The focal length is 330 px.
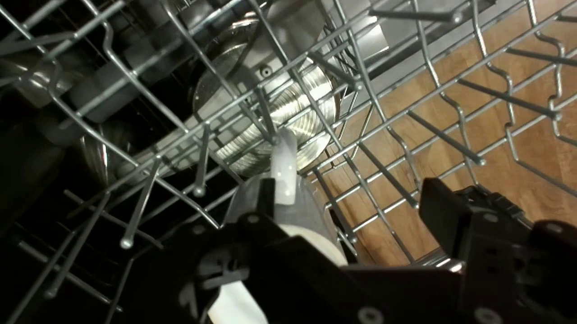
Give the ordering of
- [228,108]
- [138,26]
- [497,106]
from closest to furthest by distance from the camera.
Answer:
[228,108] → [138,26] → [497,106]

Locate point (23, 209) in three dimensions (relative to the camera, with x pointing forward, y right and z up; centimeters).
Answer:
(19.0, -15.4, -2.7)

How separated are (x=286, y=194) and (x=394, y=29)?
21.84 inches

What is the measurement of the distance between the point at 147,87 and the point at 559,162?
4.308 feet

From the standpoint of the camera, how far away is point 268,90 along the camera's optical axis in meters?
0.24

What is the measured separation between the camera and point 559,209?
1.19 metres

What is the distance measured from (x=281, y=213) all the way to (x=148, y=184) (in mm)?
80

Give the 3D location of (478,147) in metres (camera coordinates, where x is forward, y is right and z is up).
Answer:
(1.024, 0.582, 0.047)

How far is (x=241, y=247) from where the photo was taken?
113 mm

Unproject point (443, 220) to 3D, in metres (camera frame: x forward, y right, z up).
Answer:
(0.145, 0.067, -0.025)

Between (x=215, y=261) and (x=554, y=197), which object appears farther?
(x=554, y=197)

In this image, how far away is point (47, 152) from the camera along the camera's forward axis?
200mm

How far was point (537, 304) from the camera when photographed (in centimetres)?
11.4

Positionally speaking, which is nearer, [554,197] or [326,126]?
[326,126]

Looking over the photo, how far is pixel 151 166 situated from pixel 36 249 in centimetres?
8.8

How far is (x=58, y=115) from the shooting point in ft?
0.64

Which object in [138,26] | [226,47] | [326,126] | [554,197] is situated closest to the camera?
[326,126]

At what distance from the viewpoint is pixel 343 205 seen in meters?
1.07

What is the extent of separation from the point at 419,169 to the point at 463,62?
329 millimetres

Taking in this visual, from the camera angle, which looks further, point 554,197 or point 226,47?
point 554,197

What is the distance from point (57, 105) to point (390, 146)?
0.90 m

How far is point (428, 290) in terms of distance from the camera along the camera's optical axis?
88mm

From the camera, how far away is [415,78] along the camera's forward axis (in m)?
0.89
